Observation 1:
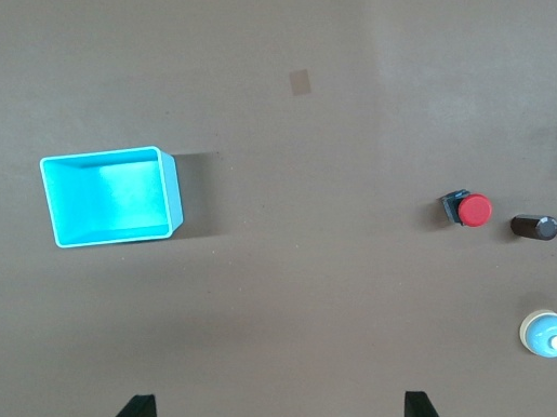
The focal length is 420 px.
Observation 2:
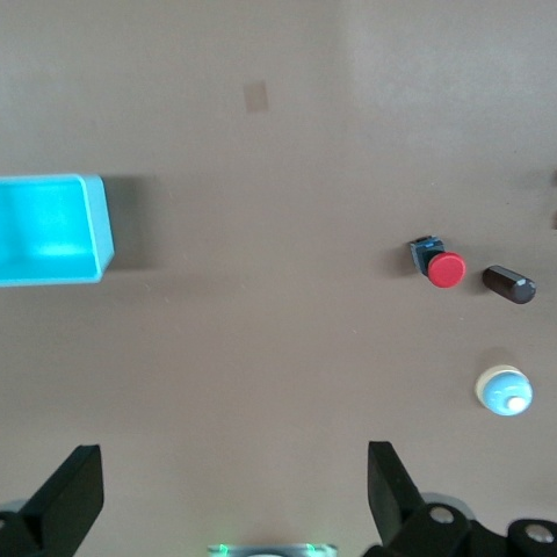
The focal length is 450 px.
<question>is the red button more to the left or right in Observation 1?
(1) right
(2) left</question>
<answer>(1) right</answer>
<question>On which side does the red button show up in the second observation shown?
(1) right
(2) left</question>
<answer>(1) right</answer>
